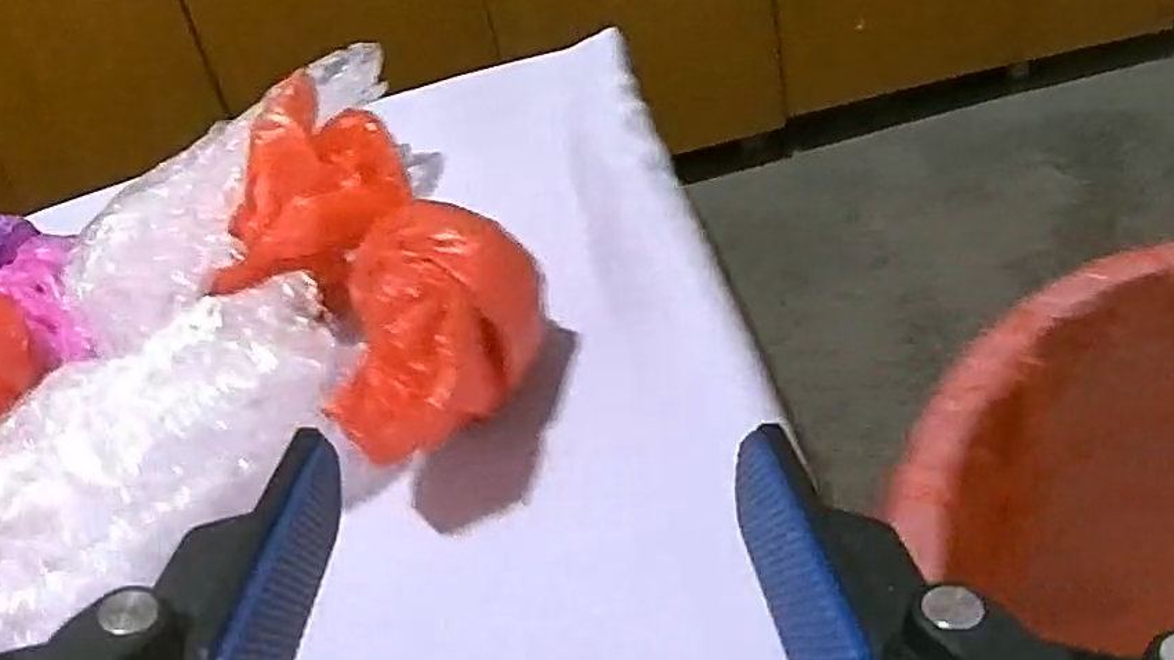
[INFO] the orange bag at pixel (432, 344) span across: 5.4 centimeters
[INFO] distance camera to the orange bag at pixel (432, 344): 22.0 centimeters
